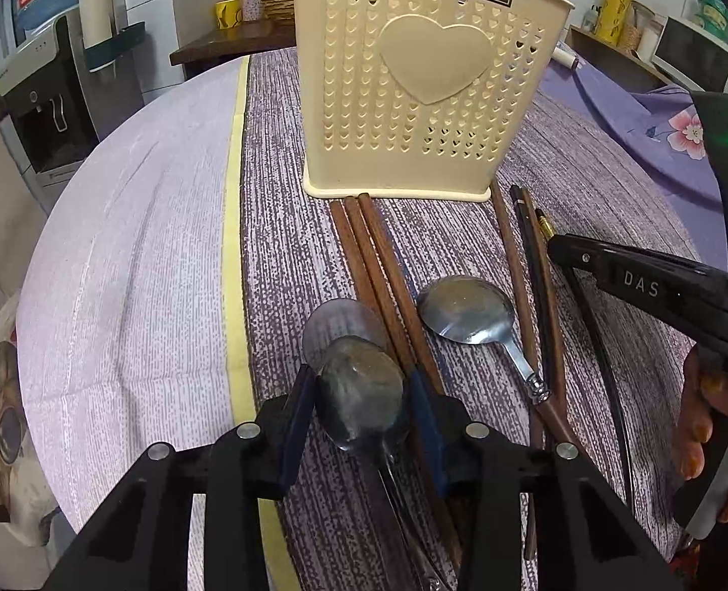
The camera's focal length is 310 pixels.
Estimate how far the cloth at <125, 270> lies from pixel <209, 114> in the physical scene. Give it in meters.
~0.198 meters.
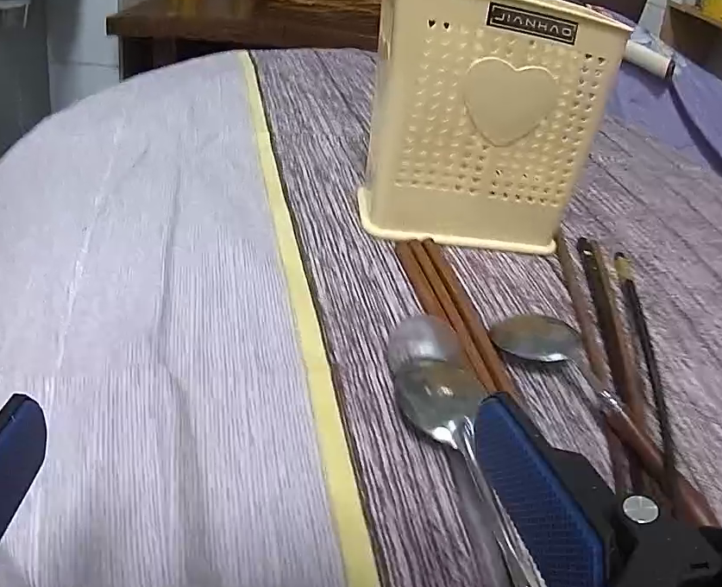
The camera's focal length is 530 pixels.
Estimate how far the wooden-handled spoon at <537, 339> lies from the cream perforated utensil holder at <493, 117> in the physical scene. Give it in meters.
~0.119 meters.
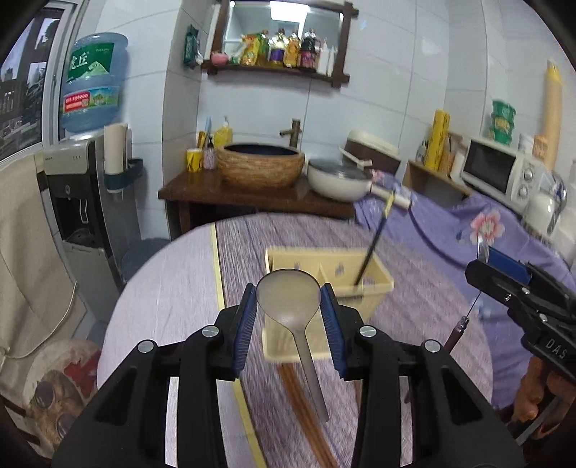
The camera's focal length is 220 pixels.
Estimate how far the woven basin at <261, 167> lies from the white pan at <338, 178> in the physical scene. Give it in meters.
~0.288 meters.
